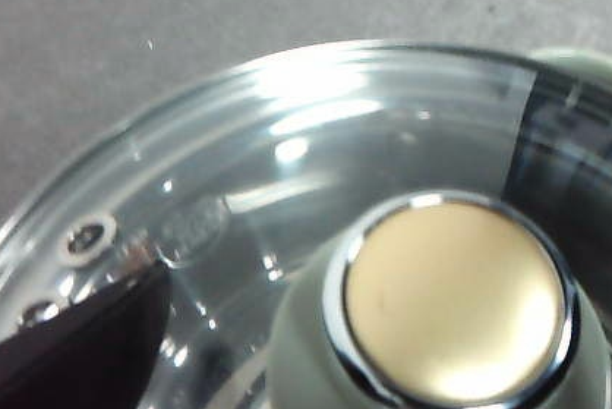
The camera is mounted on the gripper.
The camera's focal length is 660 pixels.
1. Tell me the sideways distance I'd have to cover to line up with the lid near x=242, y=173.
left: 4.8 cm
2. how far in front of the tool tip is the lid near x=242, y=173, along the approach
7.8 cm
